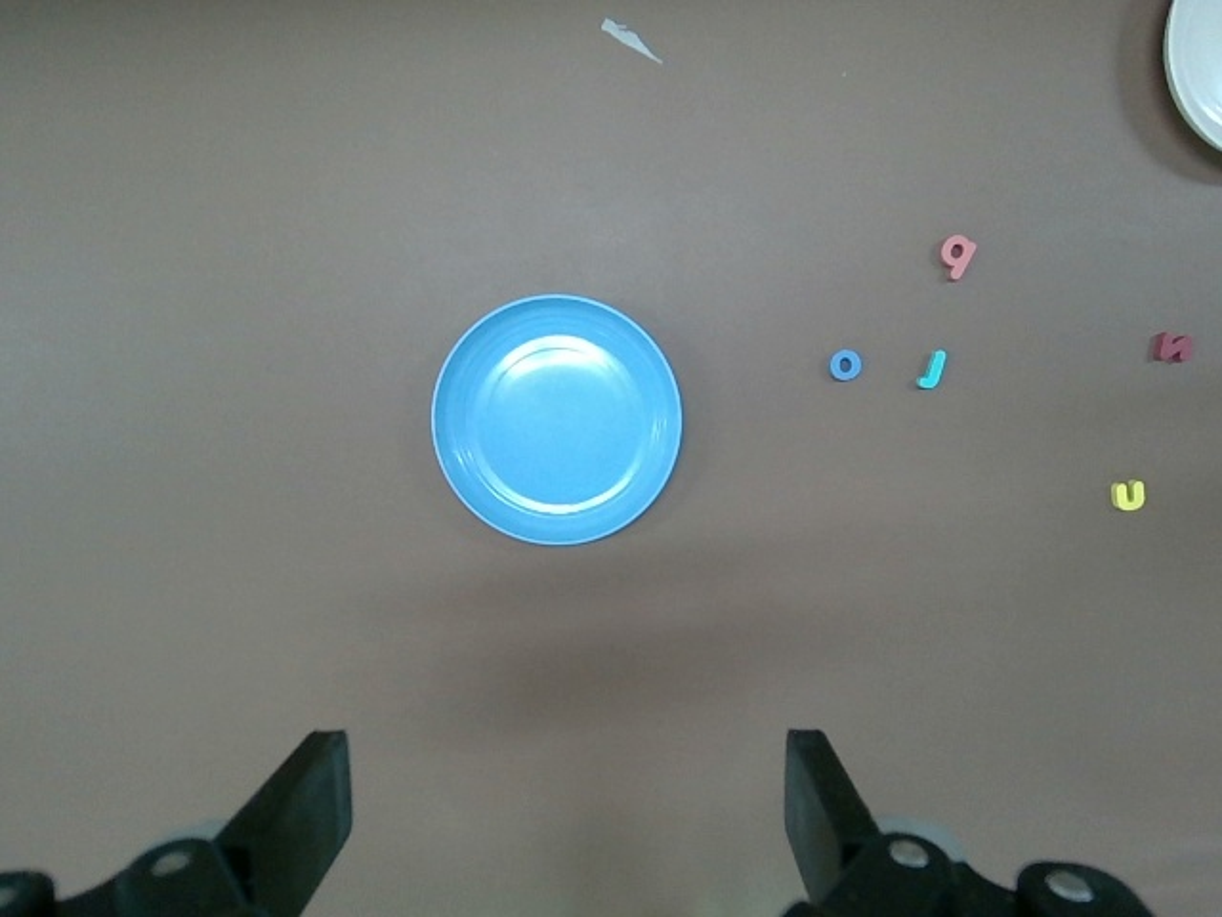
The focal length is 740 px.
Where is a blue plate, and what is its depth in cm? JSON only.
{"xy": [558, 411], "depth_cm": 59.9}
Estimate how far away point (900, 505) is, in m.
0.618
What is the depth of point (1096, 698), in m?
0.639
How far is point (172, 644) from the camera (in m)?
0.621
